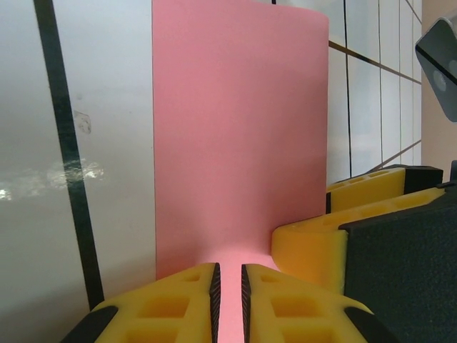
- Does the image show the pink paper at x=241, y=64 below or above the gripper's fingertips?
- In the image, the pink paper at x=241, y=64 is above the gripper's fingertips.
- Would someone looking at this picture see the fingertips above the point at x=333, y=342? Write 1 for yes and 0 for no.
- 1.
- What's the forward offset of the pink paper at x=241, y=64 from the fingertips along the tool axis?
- Around 5.0 centimeters to go.
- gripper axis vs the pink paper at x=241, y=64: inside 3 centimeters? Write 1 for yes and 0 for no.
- 0
